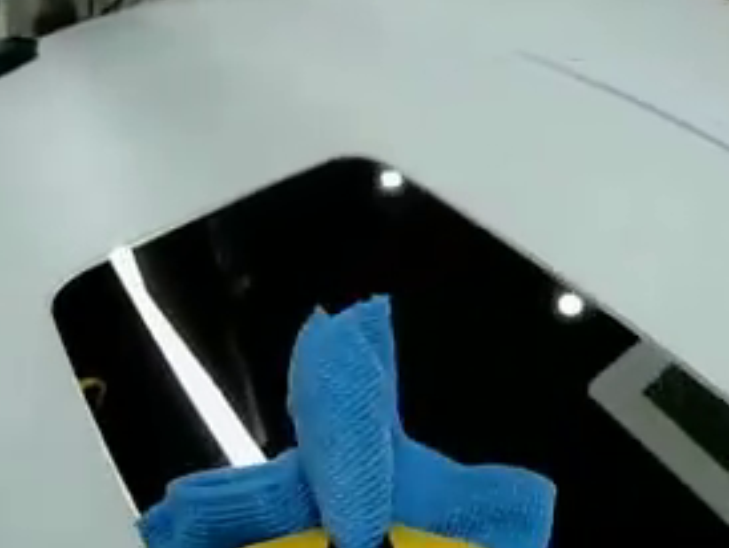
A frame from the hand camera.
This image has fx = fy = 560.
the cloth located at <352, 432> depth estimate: 11.8 cm
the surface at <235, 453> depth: 14.8 cm
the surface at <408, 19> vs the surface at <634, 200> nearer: The surface at <634, 200>
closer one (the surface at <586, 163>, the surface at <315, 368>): The surface at <315, 368>
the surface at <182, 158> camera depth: 28.5 cm
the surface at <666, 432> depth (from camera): 14.6 cm
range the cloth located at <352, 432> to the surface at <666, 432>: 9.8 cm
